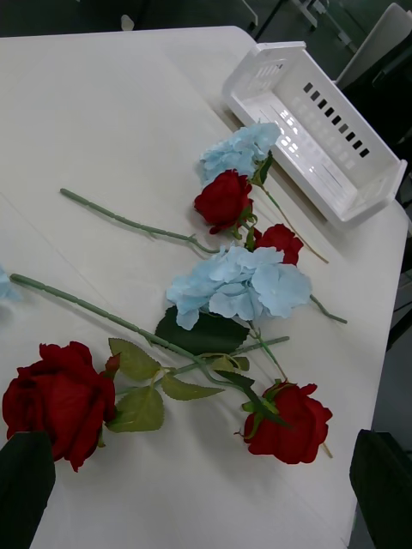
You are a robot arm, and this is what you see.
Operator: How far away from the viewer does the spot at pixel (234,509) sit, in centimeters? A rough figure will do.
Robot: Approx. 32 centimeters
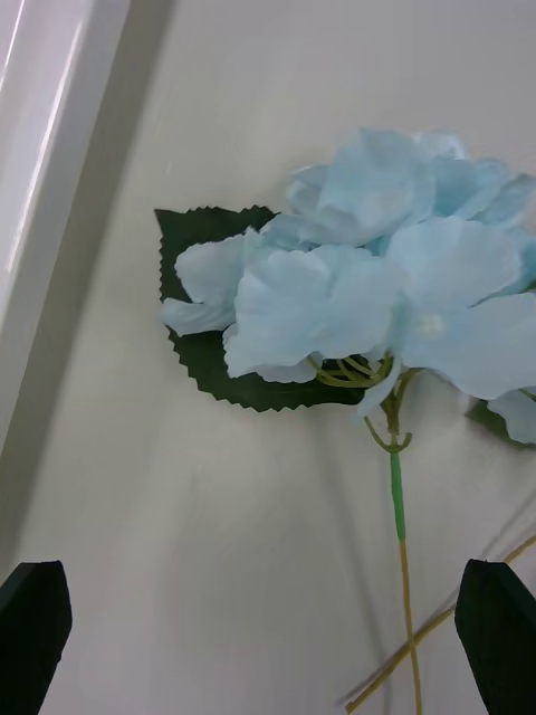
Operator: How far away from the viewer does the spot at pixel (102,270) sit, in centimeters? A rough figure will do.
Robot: Approx. 19 centimeters
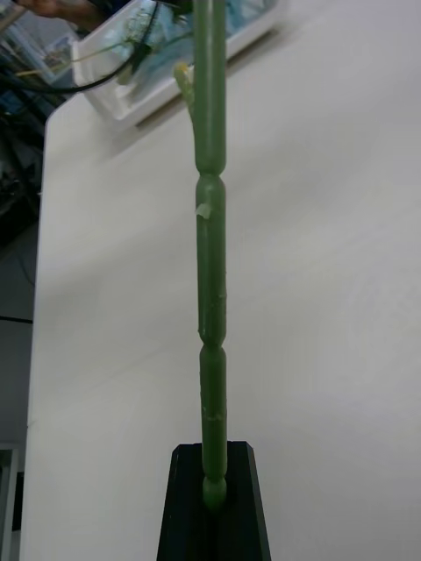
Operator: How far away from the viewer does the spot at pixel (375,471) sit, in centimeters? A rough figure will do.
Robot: Approx. 22 centimeters
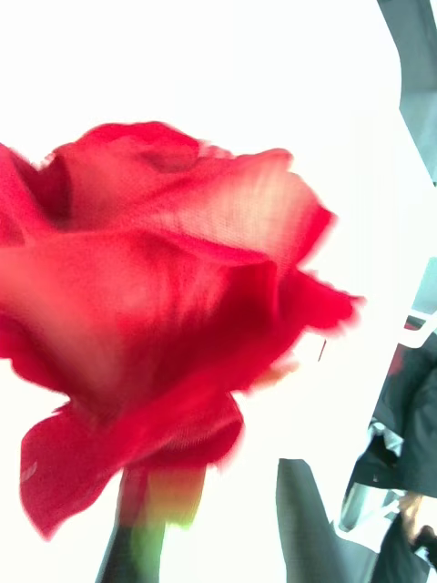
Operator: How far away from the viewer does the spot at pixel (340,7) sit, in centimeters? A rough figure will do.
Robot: Approx. 26 centimeters
